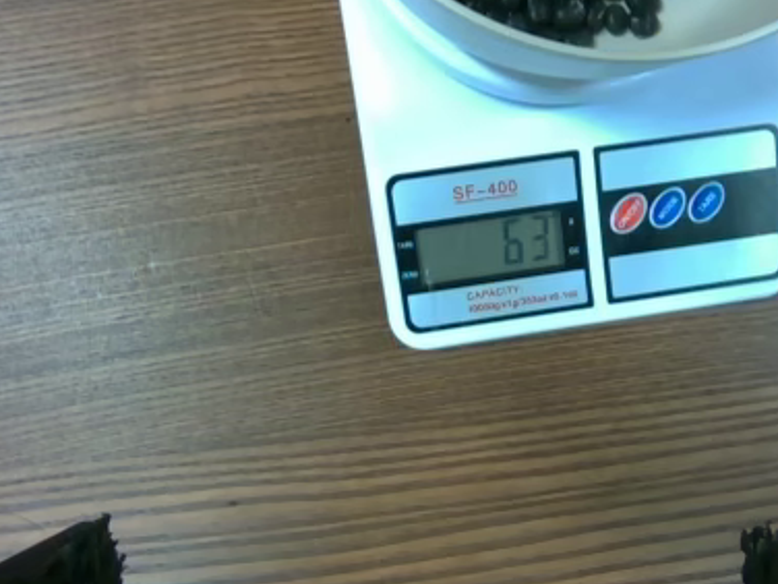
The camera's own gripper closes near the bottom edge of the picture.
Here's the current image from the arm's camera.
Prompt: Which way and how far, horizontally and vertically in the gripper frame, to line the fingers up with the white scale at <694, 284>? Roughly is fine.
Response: 0.09m right and 0.02m down

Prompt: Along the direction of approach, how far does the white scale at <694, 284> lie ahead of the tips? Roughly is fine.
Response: 0.16m

